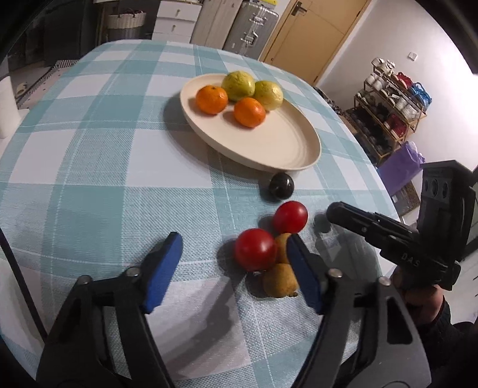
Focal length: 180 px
Operator: Measured from the camera, what are the coordinates of the dark plum along x right, y down, z forward? Please use centimeters.
Robot: (4.4, -0.1, 16.8)
